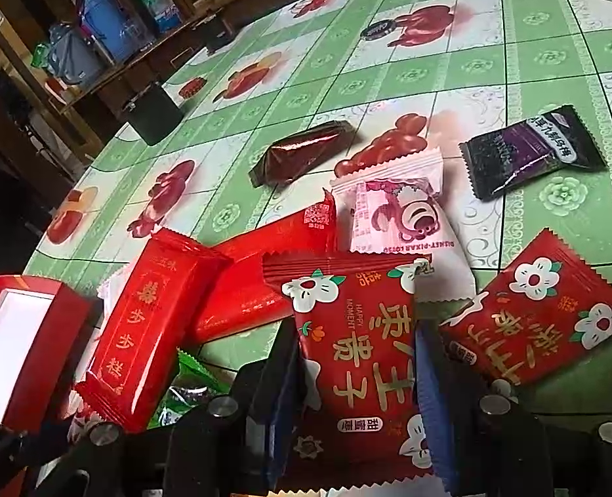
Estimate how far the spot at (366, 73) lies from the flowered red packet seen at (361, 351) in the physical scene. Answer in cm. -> About 25.7 centimetres
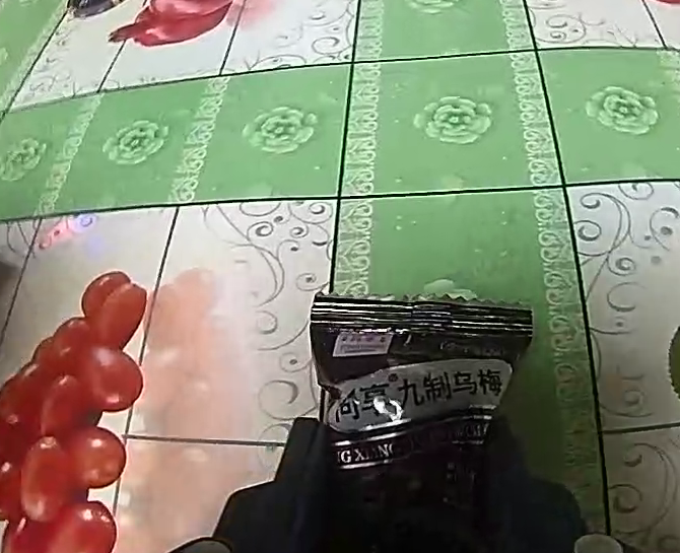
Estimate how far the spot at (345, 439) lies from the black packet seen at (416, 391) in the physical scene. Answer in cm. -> About 1.6 centimetres
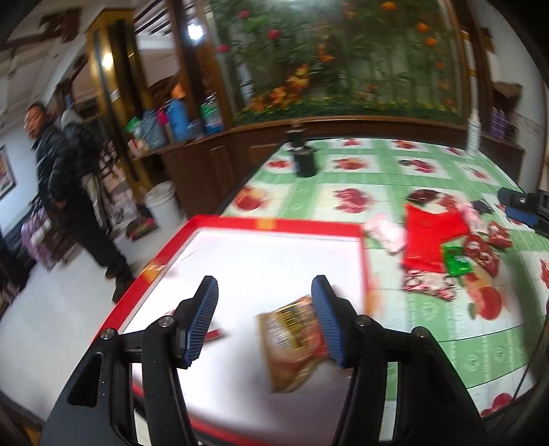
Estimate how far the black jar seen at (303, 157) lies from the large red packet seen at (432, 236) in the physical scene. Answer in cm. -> About 31.9 centimetres
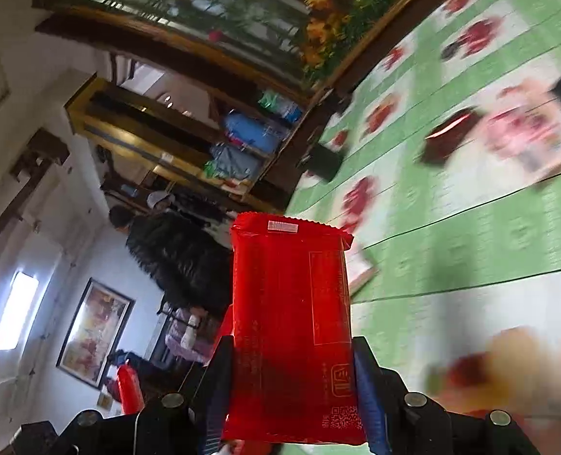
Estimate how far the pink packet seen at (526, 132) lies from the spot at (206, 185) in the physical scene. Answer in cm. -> About 247.6 centimetres
